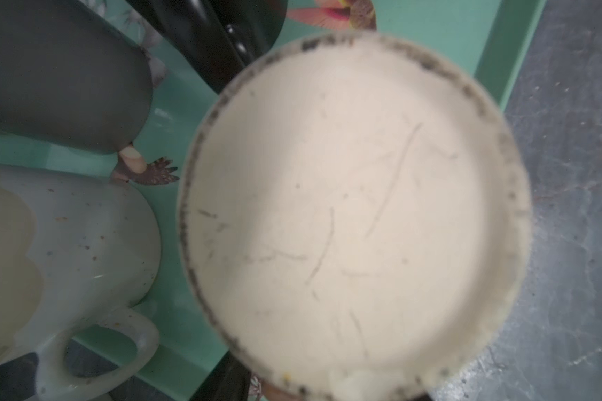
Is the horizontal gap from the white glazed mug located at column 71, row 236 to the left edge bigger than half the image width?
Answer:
No
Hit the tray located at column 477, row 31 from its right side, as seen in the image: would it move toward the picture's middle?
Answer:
Yes
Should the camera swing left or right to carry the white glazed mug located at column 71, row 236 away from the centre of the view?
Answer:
Right
